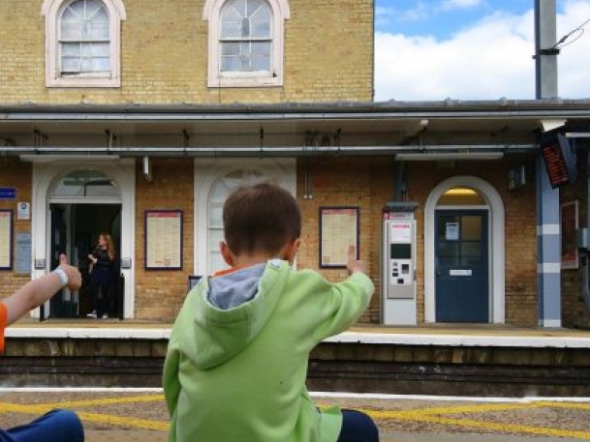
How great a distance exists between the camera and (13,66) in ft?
50.1

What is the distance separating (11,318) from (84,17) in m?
14.1

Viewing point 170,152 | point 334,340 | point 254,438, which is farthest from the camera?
point 170,152

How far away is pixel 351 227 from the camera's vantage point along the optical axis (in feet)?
47.9

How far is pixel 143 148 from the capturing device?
45.2ft

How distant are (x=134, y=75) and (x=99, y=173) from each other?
224cm

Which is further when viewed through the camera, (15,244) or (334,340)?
(15,244)

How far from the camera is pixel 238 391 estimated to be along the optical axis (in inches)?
101

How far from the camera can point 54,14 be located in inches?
603

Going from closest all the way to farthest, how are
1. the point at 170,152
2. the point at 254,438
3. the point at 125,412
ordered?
the point at 254,438, the point at 125,412, the point at 170,152

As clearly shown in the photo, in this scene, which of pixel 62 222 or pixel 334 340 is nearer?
pixel 334 340

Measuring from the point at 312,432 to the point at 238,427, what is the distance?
12.2 inches

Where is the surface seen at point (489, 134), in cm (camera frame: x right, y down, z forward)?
(339, -153, 1439)

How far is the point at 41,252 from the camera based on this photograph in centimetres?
1424

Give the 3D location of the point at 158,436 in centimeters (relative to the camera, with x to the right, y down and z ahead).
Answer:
(-74, 117, 432)

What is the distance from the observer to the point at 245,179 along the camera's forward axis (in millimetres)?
14663

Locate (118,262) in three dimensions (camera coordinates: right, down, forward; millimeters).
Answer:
(-3330, 790, 14827)

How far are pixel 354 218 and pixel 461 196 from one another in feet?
6.66

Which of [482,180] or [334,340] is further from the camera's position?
[482,180]

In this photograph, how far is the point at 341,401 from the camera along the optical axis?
22.3ft

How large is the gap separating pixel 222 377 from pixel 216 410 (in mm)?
109

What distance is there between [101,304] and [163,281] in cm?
119

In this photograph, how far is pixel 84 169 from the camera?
1442 cm
